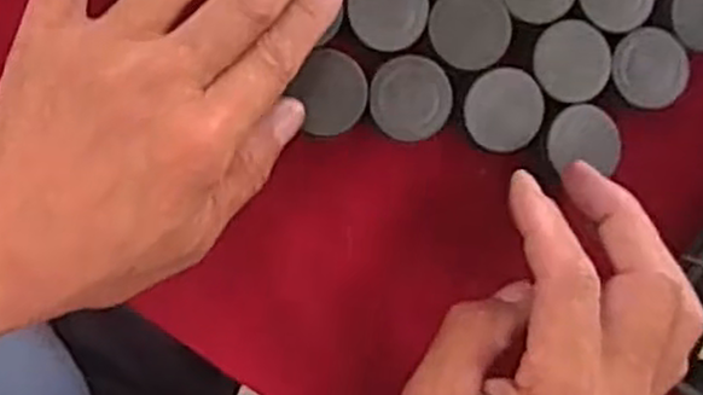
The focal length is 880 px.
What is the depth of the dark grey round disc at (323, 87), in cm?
33.4
